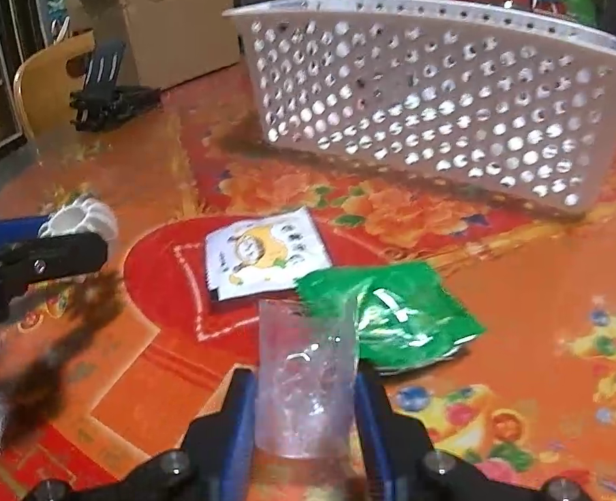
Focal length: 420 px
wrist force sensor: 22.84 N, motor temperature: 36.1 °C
<question>In terms of depth, which comes first from the camera: the green foil packet at (392, 316) or the point at (266, 251)?</question>
<answer>The green foil packet</answer>
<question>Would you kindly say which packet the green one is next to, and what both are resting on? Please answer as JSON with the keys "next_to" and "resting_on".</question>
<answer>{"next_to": "white packet with a yellow cartoon design", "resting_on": "table with a colourful floral pattern"}</answer>
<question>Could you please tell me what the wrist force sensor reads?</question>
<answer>It reads 22.84 N.</answer>
<question>Find the real distance, not the image one, between the surface at (471, 80) and the white perforated basket at (433, 91). Use centimetres.</question>
<answer>About 2.7 cm</answer>
<question>How far off is the surface at (209, 22) from whoever took this picture (centimetres)?</question>
<answer>About 56.6 cm</answer>
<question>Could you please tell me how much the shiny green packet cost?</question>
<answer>I'm sorry, but I can't tell its price from the photo.</answer>
<question>Check if the surface at (283, 178) is closer to camera than the white perforated basket at (433, 91). Yes or no?</question>
<answer>No</answer>
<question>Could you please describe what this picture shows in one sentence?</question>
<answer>A gripper is in front of a clear plastic piece, with a green packet, a white packet and a perforated basket on a table with a bright red and orange floral pattern.</answer>
